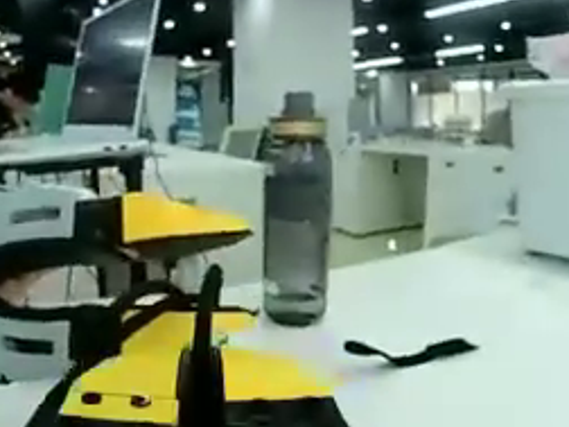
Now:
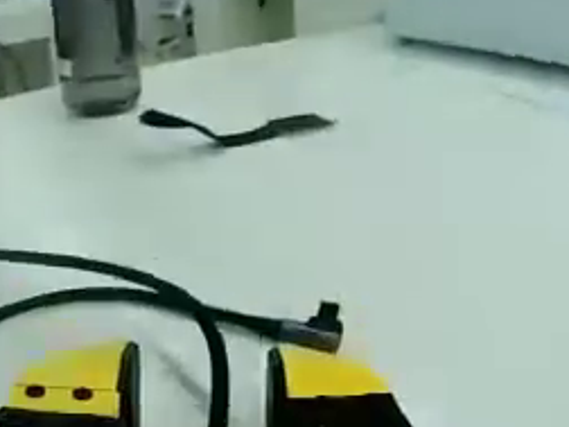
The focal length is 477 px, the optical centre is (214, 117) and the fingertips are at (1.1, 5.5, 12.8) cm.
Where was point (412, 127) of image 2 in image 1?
[533, 352]
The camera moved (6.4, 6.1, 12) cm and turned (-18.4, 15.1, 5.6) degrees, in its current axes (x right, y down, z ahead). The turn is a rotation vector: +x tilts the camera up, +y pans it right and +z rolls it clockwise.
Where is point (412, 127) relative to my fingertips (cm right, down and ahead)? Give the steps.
Same point in image 1: (533, 352)
Lens distortion: too large to triangulate
Depth ≈ 33.1 cm
Right of the camera ≈ 14.6 cm
Down from the camera ≈ 0.7 cm
From the fingertips = (right, down, depth) - fingertips = (14.6, 0.7, 33.1) - (1.1, 5.5, 12.8) = (13.5, -4.8, 20.3) cm
Would the fingertips close on that exact spot? no
